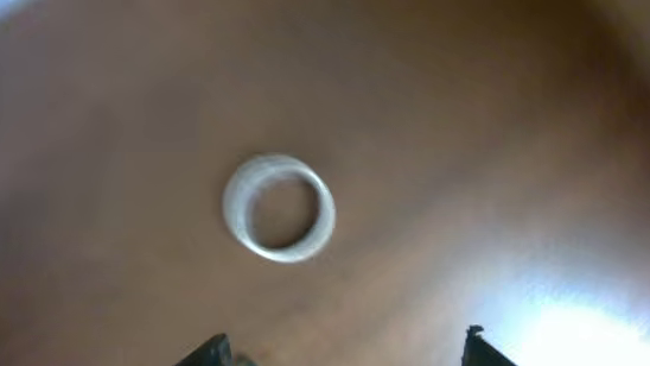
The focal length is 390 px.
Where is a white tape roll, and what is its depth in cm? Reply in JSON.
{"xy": [268, 168], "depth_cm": 38.0}
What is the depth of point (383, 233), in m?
0.382
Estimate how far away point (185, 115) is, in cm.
38.0
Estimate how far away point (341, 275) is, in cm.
37.7
